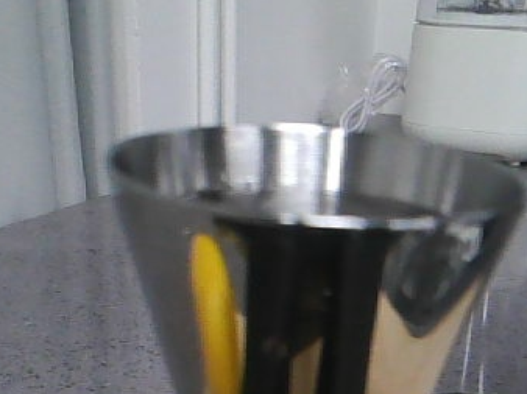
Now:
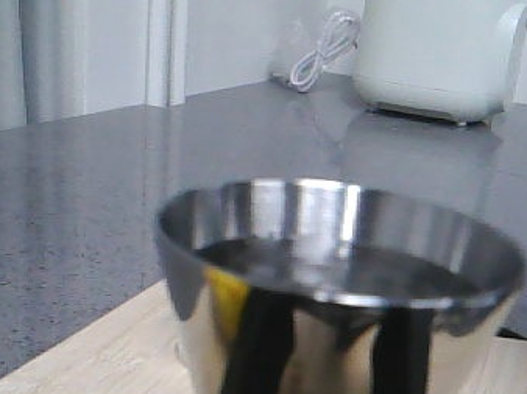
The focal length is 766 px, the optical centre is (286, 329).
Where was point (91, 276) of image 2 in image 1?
[150, 371]
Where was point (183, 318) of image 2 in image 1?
moved
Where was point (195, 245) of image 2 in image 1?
moved
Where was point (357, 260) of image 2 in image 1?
moved
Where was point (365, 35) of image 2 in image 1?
[412, 77]
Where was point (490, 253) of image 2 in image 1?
moved
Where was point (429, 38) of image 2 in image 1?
[477, 81]
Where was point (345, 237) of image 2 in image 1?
moved
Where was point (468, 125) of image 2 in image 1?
[521, 165]
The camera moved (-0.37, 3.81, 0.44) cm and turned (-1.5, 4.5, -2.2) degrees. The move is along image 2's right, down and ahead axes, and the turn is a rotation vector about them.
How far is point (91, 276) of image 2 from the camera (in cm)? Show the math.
Match in image 1: (150, 371)
Lens distortion: small
With the camera's turn undone = (150, 371) rotated by (1.5, -4.5, 2.2) degrees = (86, 345)
Disparity in y = 345 - 276 = 69 px
Pixels from centre = 345 - 329 = 16 px
Depth = (focal length * move down - pixels from centre * move ahead) / disparity = (766 * 3.81 - 16 * 0.44) / 69 = (2918.46 - 7.04) / 69 = 2911.42 / 69 = 42.2 cm
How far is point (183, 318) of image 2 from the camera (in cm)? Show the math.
Match in image 1: it moved, so can't triangulate
Depth by eye: about 9.1 cm
